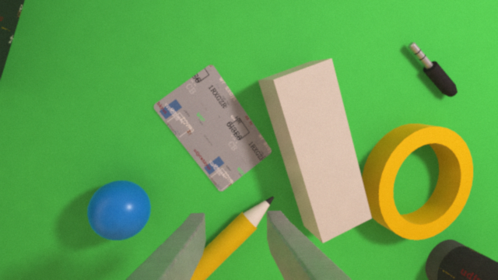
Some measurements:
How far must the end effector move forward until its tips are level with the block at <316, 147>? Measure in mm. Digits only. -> 76
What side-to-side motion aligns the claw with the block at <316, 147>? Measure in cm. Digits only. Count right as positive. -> 6.0
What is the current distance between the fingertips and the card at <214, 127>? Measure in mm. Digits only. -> 101
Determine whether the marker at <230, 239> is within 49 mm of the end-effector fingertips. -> no
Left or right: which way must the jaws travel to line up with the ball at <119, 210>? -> left
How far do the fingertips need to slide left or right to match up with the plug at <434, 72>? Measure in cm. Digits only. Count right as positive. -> 17.7
